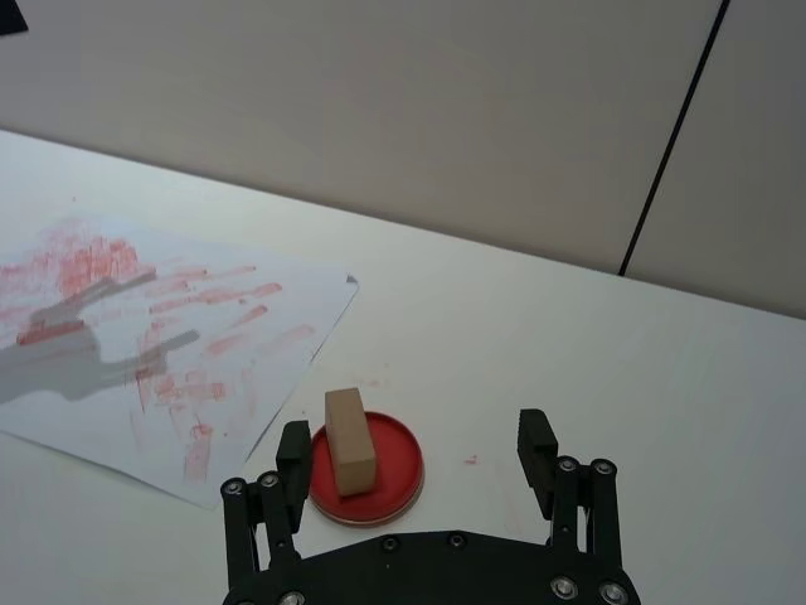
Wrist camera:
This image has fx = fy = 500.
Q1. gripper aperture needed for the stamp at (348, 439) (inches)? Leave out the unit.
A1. 0.8

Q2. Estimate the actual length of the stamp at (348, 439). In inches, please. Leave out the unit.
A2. 2.1

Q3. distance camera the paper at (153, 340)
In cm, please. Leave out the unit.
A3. 34.2

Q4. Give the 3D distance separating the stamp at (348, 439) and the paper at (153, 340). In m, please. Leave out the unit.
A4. 0.185

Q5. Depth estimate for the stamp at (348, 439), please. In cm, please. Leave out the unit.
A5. 23.9

